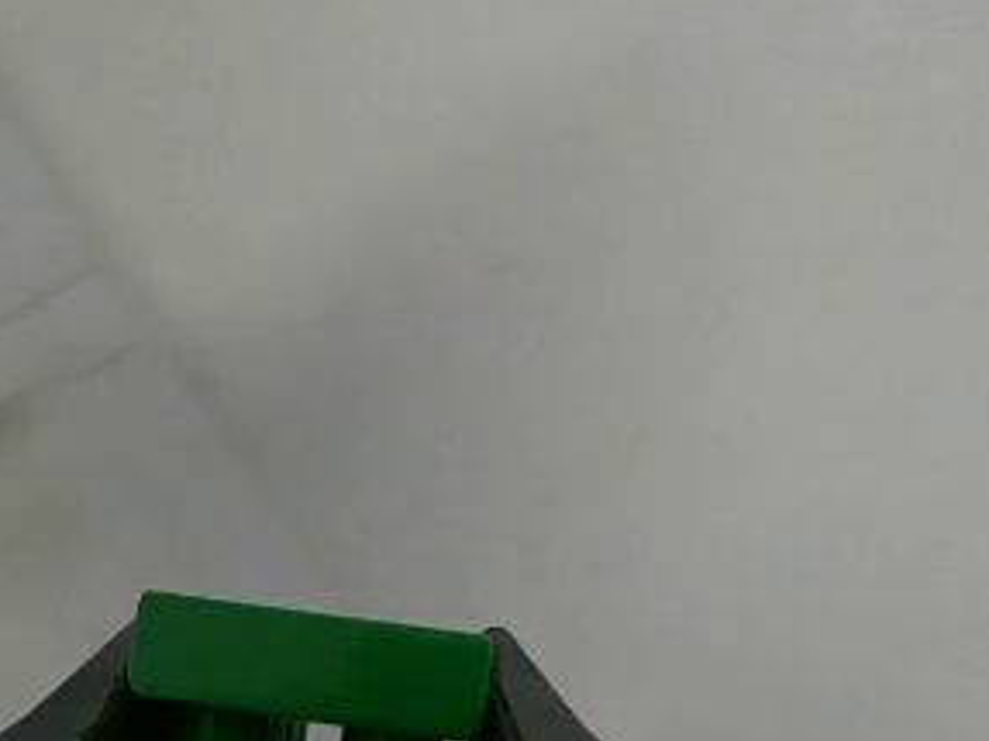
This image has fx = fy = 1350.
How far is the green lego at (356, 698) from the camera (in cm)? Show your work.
True size ≈ 3.1 cm
Edges: (128, 668), (484, 716)
Size in pixels = √((484 − 128)² + (716 − 668)²) = 359 px
Depth = focal length × true size / size in pixels = 1350 × 3.1 / 359 = 11.7 cm
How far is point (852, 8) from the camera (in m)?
0.35
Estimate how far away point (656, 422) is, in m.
0.33
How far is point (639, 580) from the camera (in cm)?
33.4
